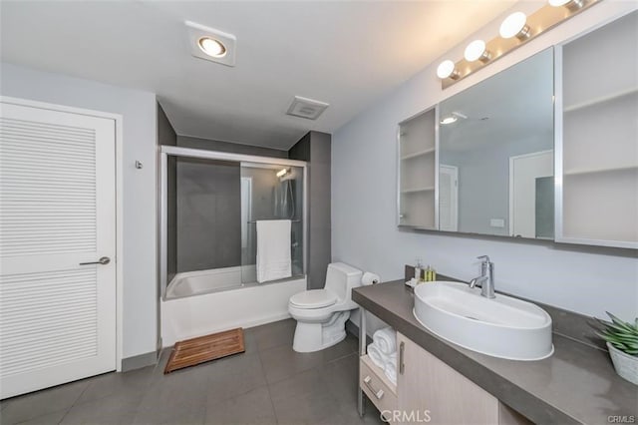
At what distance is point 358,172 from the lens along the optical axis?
2188mm

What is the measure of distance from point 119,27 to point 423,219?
83.3 inches

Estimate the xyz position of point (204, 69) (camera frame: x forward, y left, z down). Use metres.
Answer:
(1.50, 0.79, -0.99)

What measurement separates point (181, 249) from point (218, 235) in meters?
0.46

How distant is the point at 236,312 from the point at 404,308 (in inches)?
73.5

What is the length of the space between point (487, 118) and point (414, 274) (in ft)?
3.42

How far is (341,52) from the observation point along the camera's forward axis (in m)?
1.35

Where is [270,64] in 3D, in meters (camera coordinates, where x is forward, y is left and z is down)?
(1.45, 0.32, -0.99)

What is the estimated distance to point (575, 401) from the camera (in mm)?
566

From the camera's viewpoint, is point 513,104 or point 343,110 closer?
point 513,104

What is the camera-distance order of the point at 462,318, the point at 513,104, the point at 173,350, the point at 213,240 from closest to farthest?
1. the point at 462,318
2. the point at 513,104
3. the point at 173,350
4. the point at 213,240

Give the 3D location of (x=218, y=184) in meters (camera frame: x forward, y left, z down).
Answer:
(3.03, 1.40, -0.40)

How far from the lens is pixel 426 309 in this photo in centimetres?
95

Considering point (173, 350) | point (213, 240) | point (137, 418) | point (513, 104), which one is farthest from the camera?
point (213, 240)

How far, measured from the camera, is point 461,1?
1028 mm

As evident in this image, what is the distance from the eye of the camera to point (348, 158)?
92.7 inches

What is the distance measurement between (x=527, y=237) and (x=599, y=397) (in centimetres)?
59

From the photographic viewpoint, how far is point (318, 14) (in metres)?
1.09

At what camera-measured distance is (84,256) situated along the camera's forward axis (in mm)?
1620

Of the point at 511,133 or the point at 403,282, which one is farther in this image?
the point at 403,282

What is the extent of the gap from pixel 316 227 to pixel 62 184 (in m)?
2.16

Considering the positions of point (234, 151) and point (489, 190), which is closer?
point (489, 190)

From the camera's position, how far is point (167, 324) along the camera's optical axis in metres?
2.02
